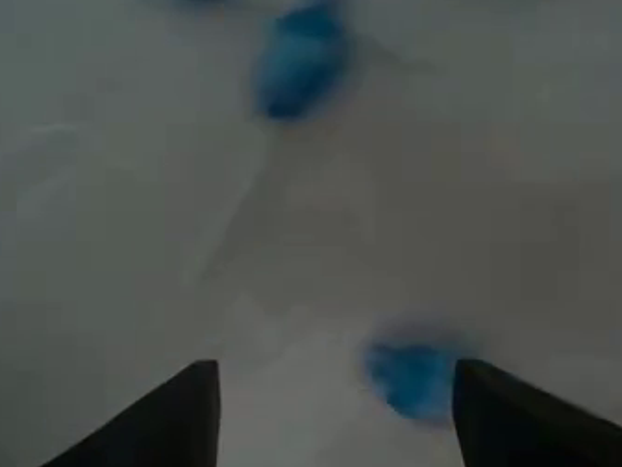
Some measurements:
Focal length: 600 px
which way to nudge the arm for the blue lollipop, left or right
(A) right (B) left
A

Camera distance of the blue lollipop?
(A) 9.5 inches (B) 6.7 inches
B

